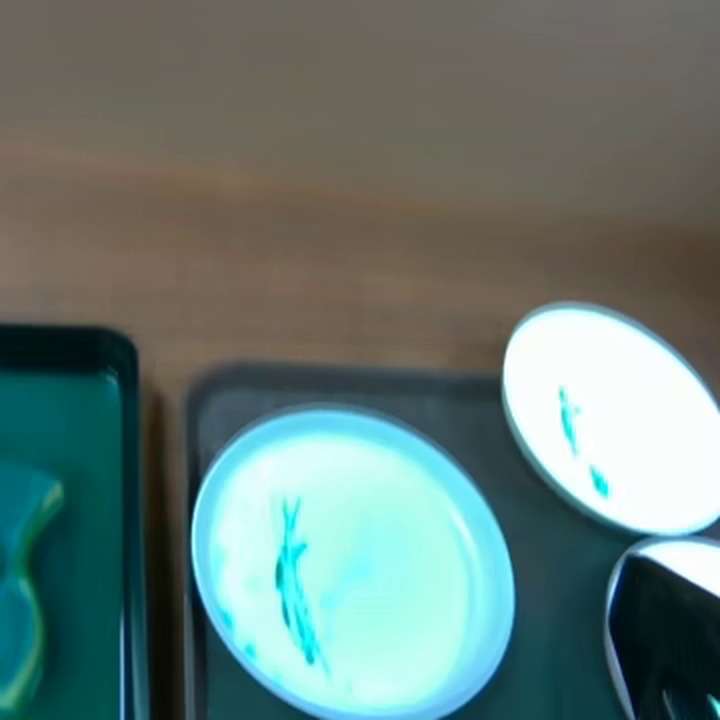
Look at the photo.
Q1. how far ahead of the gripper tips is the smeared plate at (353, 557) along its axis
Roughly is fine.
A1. 22 cm

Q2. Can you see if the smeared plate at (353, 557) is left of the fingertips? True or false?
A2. False

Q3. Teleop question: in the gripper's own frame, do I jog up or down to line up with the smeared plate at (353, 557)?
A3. Down

